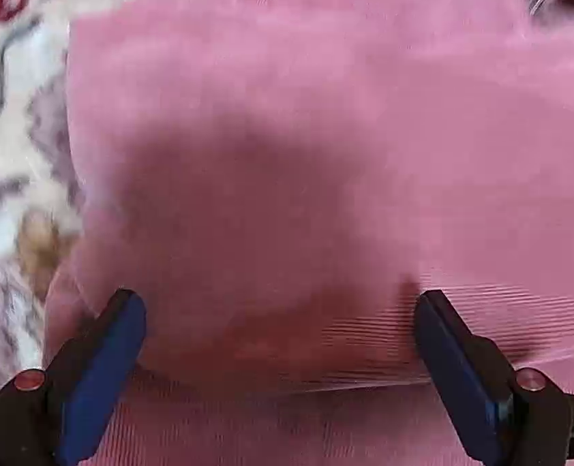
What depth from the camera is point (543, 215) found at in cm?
13.5

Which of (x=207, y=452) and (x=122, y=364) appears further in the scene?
(x=207, y=452)

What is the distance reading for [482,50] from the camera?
0.174 metres

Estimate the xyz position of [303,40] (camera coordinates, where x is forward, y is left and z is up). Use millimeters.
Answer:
(174, -8, 87)

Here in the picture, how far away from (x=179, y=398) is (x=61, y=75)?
0.171 m

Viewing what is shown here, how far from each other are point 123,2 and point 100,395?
225mm

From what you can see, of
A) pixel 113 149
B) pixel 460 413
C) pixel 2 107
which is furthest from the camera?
pixel 2 107

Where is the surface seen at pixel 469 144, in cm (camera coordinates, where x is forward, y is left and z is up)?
(15.0, -7.2, 3.3)

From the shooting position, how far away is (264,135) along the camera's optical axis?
0.151 meters

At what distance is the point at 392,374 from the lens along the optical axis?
0.122m

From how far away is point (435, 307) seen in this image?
10.9 cm

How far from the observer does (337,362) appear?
124 millimetres

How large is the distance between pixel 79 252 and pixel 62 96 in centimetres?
9.5

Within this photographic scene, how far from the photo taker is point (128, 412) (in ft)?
0.420

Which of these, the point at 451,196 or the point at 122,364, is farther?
the point at 451,196

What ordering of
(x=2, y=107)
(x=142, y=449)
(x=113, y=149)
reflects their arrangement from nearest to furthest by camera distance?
(x=142, y=449), (x=113, y=149), (x=2, y=107)

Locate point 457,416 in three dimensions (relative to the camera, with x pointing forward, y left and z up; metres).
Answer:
(0.087, -0.040, -0.045)

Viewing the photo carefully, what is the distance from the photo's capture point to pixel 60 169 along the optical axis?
16.6 cm

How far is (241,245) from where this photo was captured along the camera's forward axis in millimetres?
137

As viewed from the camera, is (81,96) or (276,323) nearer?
(276,323)

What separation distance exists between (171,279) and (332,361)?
0.189ft

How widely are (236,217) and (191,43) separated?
0.089 m

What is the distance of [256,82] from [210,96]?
20 mm
